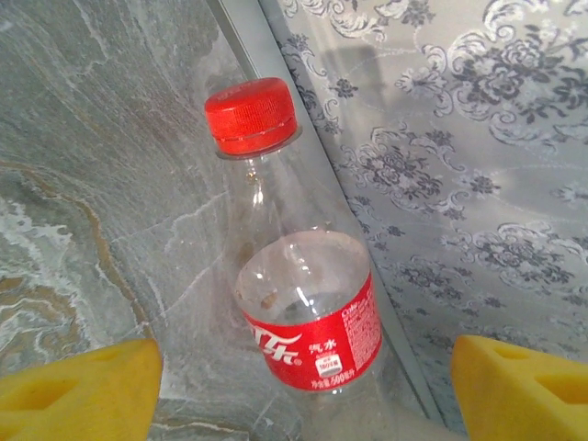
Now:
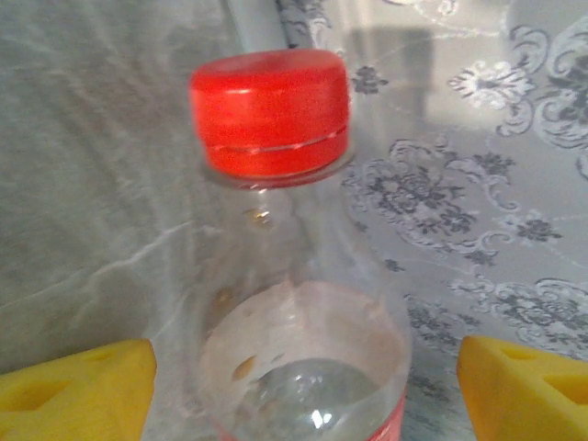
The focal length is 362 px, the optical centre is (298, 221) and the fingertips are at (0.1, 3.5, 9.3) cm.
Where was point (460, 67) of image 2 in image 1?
[399, 73]
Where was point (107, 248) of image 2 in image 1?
[181, 205]
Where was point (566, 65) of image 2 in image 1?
[459, 66]
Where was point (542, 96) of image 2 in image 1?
[453, 87]
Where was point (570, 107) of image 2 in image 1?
[471, 93]
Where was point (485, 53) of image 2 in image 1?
[411, 63]
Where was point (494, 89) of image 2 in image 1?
[424, 85]
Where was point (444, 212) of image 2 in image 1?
[419, 180]
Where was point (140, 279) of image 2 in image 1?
[200, 226]
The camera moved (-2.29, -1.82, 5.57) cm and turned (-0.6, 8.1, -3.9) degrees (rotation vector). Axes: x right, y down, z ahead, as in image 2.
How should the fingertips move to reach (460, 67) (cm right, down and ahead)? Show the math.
Same point in image 1: (399, 73)
Lens distortion: small
Corrected for the turn = (399, 73) rotated by (0.6, -8.1, 3.9) degrees = (356, 78)
Shift in x = 356 - 460 = -104 px
Pixels from centre = 356 - 298 = 58 px
Depth = (focal length · move right - pixels from centre · move ahead) / shift = (362 · (-2.29) - 58 · 5.57) / (-104) = (-828.98 - 323.06) / (-104) = -1152.04 / (-104) = 11.1 cm
Right of the camera = (x - centre x) · depth / focal length = (460 - 298) · 11.1 / 362 = 5.0 cm
Down from the camera = (y - centre y) · depth / focal length = (67 - 221) · 11.1 / 362 = -4.7 cm
Offset = (right, down, depth) - fingertips = (5.0, -4.7, 11.1) - (0.1, 3.5, 9.3) = (4.9, -8.2, 1.8) cm
Between the fingers? no
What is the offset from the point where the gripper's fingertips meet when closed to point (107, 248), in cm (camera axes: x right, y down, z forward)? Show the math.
Same point in image 1: (181, 205)
Lens distortion: small
Corrected for the turn = (181, 205) rotated by (0.6, -8.1, 3.9) degrees = (123, 190)
Shift in y = 190 - 248 = -58 px
Pixels from centre = 190 - 221 = -31 px
Depth = (focal length · move down - pixels from centre · move ahead) / shift = (362 · (-1.82) - (-31) · 5.57) / (-58) = (-658.84 - (-172.67)) / (-58) = -486.17 / (-58) = 8.4 cm
Right of the camera = (x - centre x) · depth / focal length = (107 - 298) · 8.4 / 362 = -4.4 cm
Down from the camera = (y - centre y) · depth / focal length = (248 - 221) · 8.4 / 362 = 0.6 cm
Offset = (right, down, depth) - fingertips = (-4.4, 0.6, 8.4) - (0.1, 3.5, 9.3) = (-4.5, -2.9, -0.9) cm
Between the fingers? no
